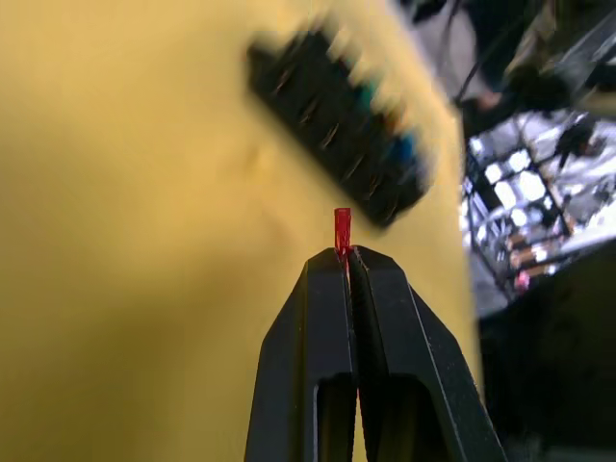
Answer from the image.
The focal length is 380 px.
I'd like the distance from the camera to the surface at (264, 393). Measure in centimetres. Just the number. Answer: 5.7
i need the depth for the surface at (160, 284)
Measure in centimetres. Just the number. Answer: 9.7
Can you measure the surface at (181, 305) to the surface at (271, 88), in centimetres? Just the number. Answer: 9.5
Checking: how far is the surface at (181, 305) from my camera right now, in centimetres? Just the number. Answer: 9.8
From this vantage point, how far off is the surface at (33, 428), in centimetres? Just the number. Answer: 6.8
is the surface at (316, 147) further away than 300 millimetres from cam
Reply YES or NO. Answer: NO
